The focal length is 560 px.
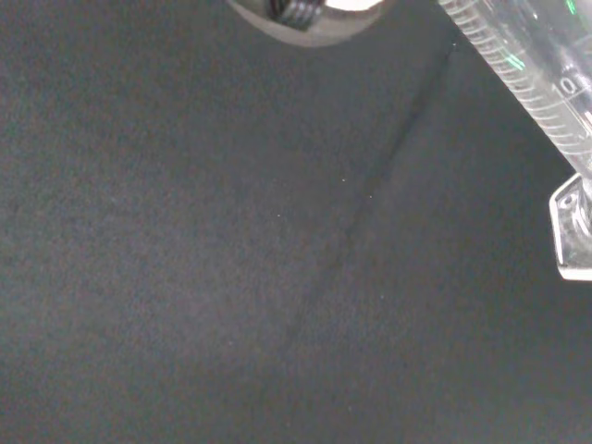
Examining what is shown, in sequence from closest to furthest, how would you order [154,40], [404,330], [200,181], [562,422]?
[154,40] → [200,181] → [404,330] → [562,422]

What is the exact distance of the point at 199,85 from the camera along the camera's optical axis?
0.889ft

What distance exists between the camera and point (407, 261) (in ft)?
1.07

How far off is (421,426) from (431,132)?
0.19m

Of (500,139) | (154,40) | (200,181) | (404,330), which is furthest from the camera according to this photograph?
(404,330)

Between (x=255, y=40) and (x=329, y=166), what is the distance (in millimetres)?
74

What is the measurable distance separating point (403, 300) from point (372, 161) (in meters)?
0.09

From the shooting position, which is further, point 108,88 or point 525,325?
point 525,325

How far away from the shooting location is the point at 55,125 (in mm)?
262

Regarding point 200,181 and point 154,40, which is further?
point 200,181

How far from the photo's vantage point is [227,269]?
304mm

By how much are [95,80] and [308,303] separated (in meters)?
0.16

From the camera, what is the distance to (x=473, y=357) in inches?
14.17

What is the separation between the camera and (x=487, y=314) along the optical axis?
0.35 m

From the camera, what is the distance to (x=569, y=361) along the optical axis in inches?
14.91

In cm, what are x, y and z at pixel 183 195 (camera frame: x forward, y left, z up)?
(28.6, 5.8, 1.4)

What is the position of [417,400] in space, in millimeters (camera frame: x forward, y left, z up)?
(360, -75, -113)

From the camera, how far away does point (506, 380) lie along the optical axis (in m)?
0.37

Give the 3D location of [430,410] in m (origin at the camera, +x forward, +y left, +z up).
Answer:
(0.365, -0.085, -0.121)

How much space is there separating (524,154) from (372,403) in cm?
17.5

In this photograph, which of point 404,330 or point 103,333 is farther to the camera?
point 404,330

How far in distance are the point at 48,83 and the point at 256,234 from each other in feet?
0.40

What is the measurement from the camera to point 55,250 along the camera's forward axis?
0.28 meters
